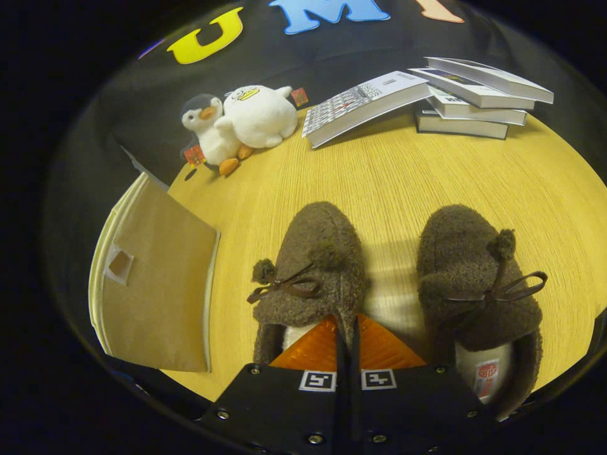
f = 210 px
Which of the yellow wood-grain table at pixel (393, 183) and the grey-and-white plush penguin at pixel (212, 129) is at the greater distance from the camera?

grey-and-white plush penguin

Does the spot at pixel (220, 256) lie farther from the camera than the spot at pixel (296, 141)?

Nope.

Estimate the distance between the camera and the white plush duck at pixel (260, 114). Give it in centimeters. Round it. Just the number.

36

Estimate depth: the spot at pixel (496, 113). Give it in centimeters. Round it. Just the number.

15

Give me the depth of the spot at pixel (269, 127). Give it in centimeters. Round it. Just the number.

39

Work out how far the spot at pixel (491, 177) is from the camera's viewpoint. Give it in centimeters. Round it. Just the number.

18

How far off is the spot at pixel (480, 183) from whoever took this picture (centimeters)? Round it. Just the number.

18

